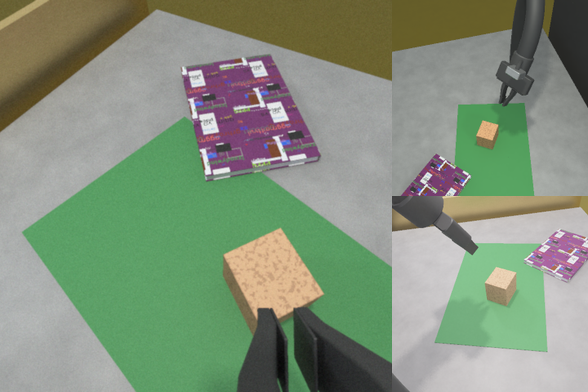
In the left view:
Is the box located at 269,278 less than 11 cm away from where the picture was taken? no
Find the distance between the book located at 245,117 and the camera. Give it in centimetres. approx. 45.4 cm
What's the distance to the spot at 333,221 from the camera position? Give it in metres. approx. 0.370 m
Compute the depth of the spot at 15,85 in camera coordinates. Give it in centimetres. approx. 52.0 cm
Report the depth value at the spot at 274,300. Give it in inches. approx. 10.1 in
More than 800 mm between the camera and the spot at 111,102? no
